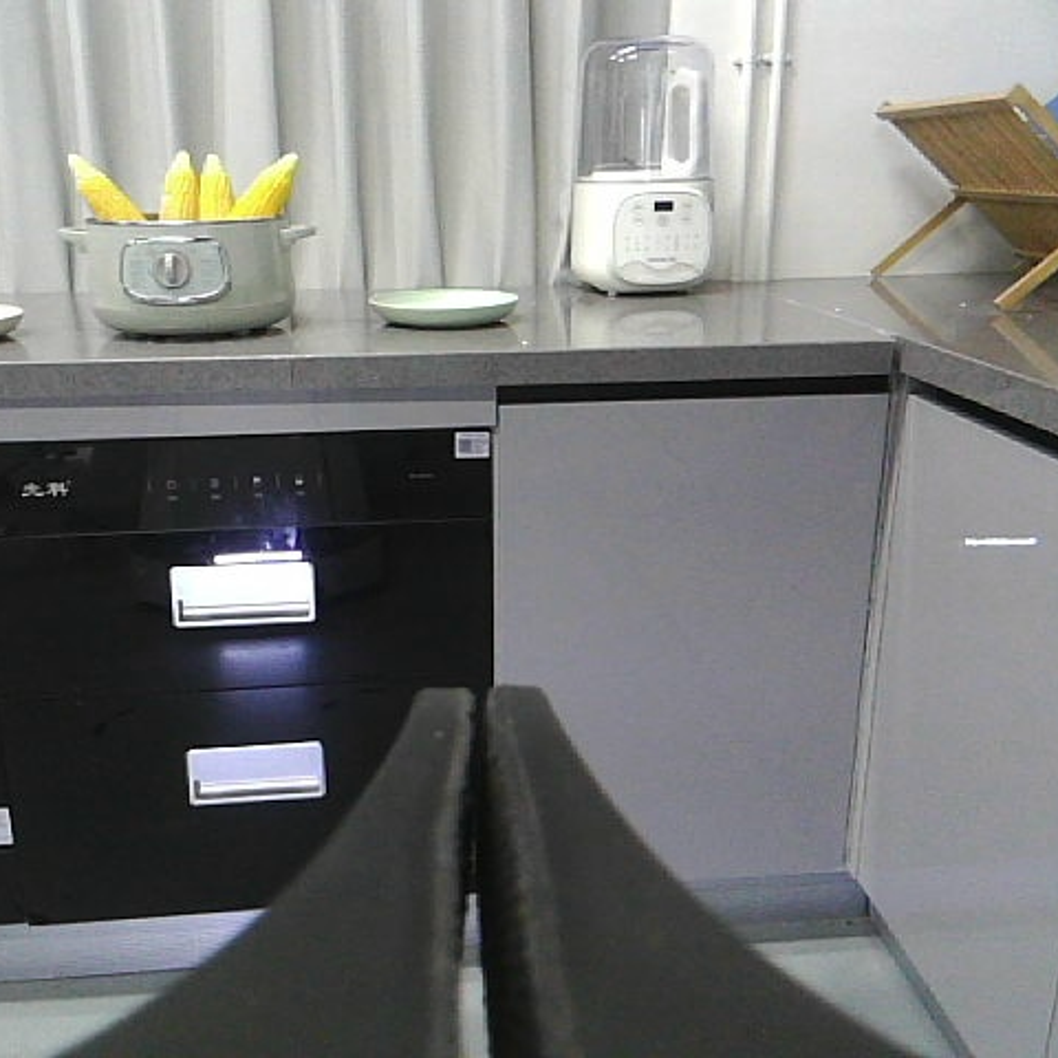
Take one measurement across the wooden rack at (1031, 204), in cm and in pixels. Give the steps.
Real size ~ 23.8 cm
Edge pixels: (1031, 93), (1031, 294)
Apparent size = 294 - 93 = 201 px
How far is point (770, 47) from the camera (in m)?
1.697
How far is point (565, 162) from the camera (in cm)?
173.6
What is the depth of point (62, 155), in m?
1.696
